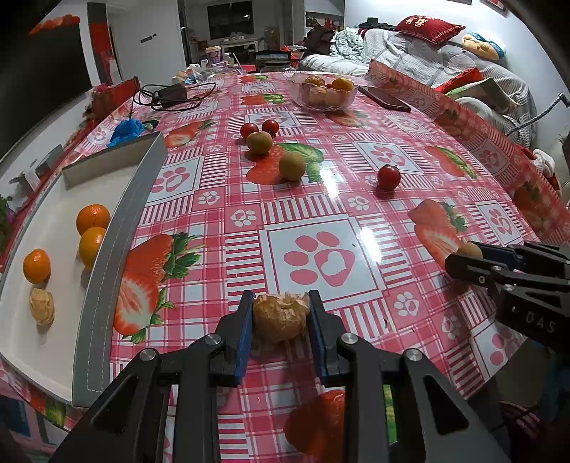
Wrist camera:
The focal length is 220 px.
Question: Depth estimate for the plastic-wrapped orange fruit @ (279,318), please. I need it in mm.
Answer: 96 millimetres.

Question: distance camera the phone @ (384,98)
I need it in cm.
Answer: 37.6 centimetres.

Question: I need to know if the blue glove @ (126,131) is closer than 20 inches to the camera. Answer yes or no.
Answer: Yes.

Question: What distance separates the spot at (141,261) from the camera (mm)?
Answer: 147 millimetres.

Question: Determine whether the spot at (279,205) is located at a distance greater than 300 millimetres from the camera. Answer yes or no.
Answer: No.

